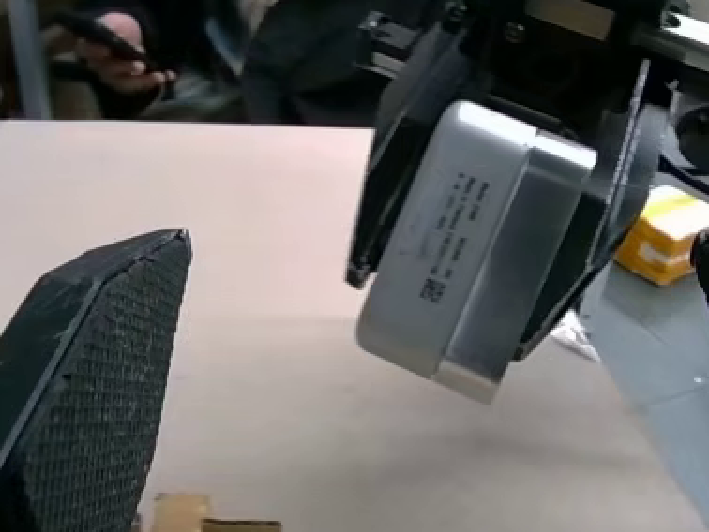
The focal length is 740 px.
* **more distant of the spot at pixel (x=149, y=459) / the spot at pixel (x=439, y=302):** spot at pixel (x=439, y=302)
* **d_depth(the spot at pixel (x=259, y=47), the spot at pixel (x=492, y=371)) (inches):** 30.4
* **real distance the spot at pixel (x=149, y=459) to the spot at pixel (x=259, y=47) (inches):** 33.5
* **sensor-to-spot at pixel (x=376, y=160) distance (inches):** 5.4
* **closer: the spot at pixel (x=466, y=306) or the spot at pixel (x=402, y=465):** spot at pixel (x=466, y=306)
